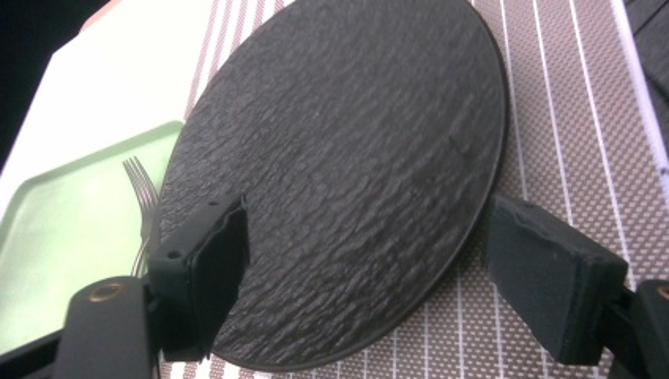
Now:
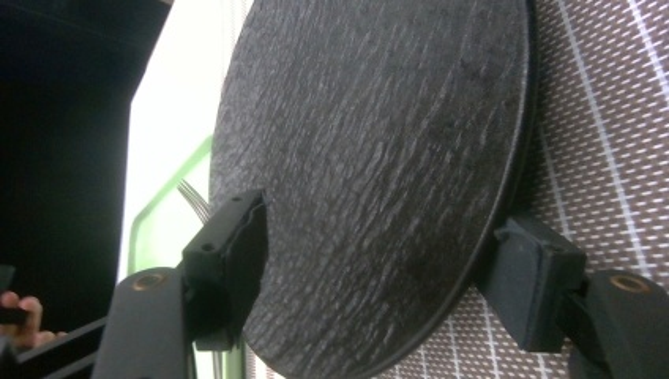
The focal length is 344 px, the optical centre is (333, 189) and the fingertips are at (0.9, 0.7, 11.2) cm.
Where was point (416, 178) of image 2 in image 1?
[394, 211]
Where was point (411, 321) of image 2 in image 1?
[376, 318]
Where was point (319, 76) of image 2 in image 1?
[316, 106]
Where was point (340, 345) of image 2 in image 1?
[299, 335]
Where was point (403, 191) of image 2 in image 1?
[381, 219]
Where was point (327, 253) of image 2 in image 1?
[294, 257]
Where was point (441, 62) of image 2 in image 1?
[432, 131]
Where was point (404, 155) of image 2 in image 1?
[387, 191]
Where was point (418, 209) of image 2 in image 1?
[394, 235]
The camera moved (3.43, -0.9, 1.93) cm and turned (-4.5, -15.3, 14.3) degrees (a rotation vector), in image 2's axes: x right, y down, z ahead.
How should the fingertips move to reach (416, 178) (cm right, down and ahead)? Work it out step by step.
In image 1: (394, 211)
Lens distortion: small
Corrected for the turn = (394, 211) rotated by (4.5, 15.3, -14.3) degrees = (496, 155)
Parallax in x = 496 - 416 = 80 px
Pixels from centre = 496 - 333 = 163 px
Depth = (focal length · move right - pixels from centre · move ahead) / parallax = (344 · 3.43 - 163 · 1.93) / 80 = (1179.92 - 314.59) / 80 = 865.33 / 80 = 10.8 cm
Right of the camera = (x - centre x) · depth / focal length = (416 - 333) · 10.8 / 344 = 2.6 cm
Down from the camera = (y - centre y) · depth / focal length = (178 - 189) · 10.8 / 344 = -0.3 cm
From the fingertips = (right, down, depth) - fingertips = (2.6, -0.3, 10.8) - (0.9, 0.7, 11.2) = (1.7, -1.0, -0.4) cm
Would the fingertips close on that exact spot? maybe
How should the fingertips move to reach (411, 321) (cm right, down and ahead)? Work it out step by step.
In image 1: (376, 318)
Lens distortion: small
Corrected for the turn = (376, 318) rotated by (4.5, 15.3, -14.3) degrees = (502, 270)
Parallax in x = 502 - 411 = 91 px
Pixels from centre = 502 - 333 = 169 px
Depth = (focal length · move right - pixels from centre · move ahead) / parallax = (344 · 3.43 - 169 · 1.93) / 91 = (1179.92 - 326.17) / 91 = 853.75 / 91 = 9.4 cm
Right of the camera = (x - centre x) · depth / focal length = (411 - 333) · 9.4 / 344 = 2.1 cm
Down from the camera = (y - centre y) · depth / focal length = (321 - 189) · 9.4 / 344 = 3.6 cm
From the fingertips = (right, down, depth) - fingertips = (2.1, 3.6, 9.4) - (0.9, 0.7, 11.2) = (1.2, 2.9, -1.8) cm
Would the fingertips close on that exact spot? no
